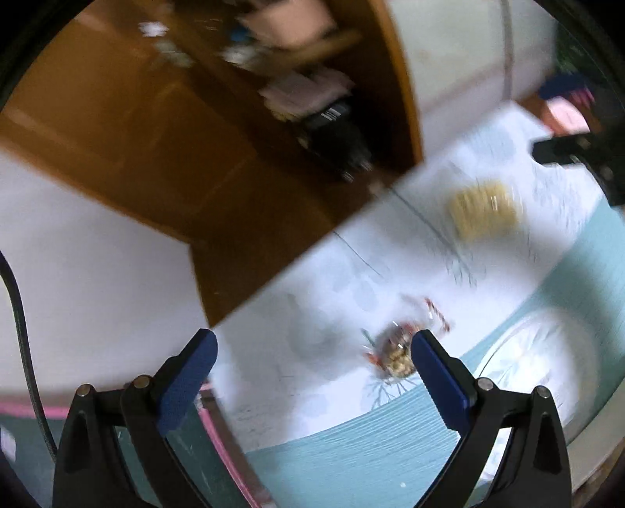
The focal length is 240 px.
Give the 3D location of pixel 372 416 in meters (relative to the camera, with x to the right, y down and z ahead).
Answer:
(0.067, 0.164, 0.216)

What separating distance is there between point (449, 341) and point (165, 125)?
1232 mm

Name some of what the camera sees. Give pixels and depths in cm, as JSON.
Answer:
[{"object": "nut snack packet", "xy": [397, 352], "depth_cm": 20.8}]

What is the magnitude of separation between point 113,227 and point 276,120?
0.974 metres

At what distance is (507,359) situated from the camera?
170 millimetres

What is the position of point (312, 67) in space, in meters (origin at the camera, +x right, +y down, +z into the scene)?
(0.007, -0.827, 0.752)

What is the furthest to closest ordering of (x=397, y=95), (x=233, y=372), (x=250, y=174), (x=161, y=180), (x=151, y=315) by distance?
1. (x=250, y=174)
2. (x=161, y=180)
3. (x=151, y=315)
4. (x=397, y=95)
5. (x=233, y=372)

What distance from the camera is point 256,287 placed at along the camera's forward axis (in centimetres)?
115.2

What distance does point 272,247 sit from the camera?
117.8 cm

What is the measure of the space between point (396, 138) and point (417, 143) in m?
0.087

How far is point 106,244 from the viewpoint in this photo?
0.808 meters

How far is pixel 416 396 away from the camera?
204 millimetres

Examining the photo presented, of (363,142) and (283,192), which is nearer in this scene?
(363,142)

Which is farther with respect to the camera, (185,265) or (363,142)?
(185,265)

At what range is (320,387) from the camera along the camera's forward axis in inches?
9.91

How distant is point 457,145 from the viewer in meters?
0.254

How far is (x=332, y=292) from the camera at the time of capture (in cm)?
27.9

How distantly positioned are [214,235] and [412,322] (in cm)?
137.8
